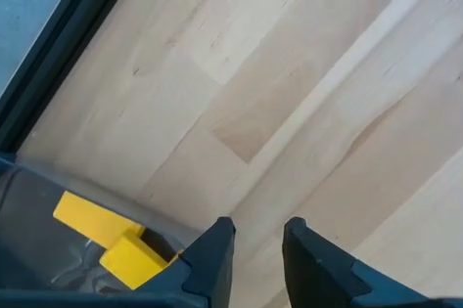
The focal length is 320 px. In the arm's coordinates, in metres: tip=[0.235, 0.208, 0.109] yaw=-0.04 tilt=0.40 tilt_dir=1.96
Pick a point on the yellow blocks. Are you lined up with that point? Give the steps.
Yellow blocks: at (108, 240)
Spot straight below the gripper: (270, 208)
Offset right in the picture ≈ -0.110 m
Offset up in the picture ≈ -0.021 m
Picture right, in the arm's axes = (cos(yaw), sin(yaw)) = (cos(-0.04), sin(-0.04)) = (0.999, -0.040)
Picture up, in the arm's axes = (-sin(yaw), cos(yaw)) = (0.040, 0.999)
Move = offset right * picture right + offset up * picture up = -0.110 * (0.999, -0.040) + (-0.021) * (0.040, 0.999) = (-0.111, -0.017) m
Goal = tip + move = (0.235, 0.208) + (-0.111, -0.017) = (0.124, 0.191) m
Distance to move = sqrt((-0.111)^2 + (-0.017)^2) = 0.112 m
Lined up (within 0.02 m)? 0.112 >= 0.02, so no
